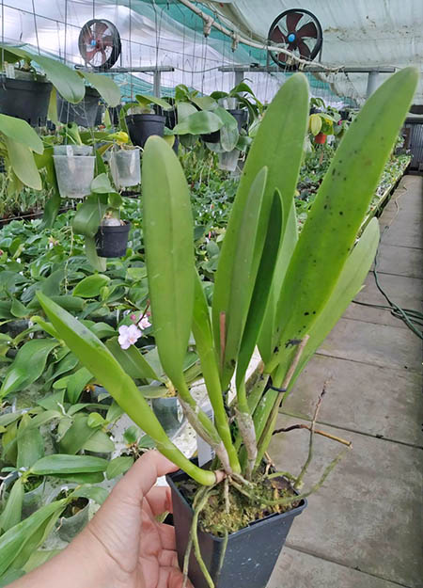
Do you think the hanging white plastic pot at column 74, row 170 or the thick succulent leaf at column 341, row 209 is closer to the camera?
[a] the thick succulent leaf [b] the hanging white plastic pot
[a] the thick succulent leaf
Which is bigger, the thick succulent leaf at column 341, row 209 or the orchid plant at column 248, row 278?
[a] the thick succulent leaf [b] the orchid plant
[b] the orchid plant
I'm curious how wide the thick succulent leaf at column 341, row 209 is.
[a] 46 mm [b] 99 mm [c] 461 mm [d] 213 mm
[a] 46 mm
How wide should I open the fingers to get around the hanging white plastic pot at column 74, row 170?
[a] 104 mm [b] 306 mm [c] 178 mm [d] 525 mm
[a] 104 mm
